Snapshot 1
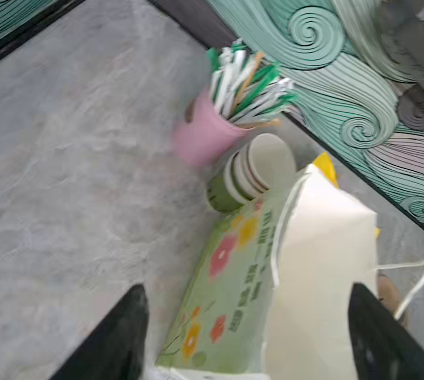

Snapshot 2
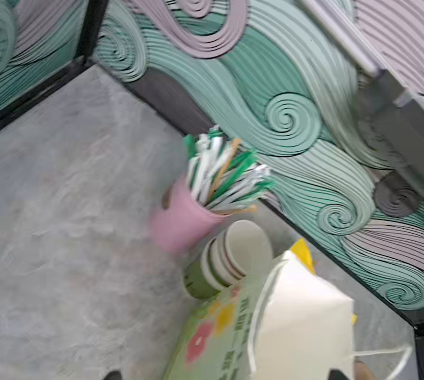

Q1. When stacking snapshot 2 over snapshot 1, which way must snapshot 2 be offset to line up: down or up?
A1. up

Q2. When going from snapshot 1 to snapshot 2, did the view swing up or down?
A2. up

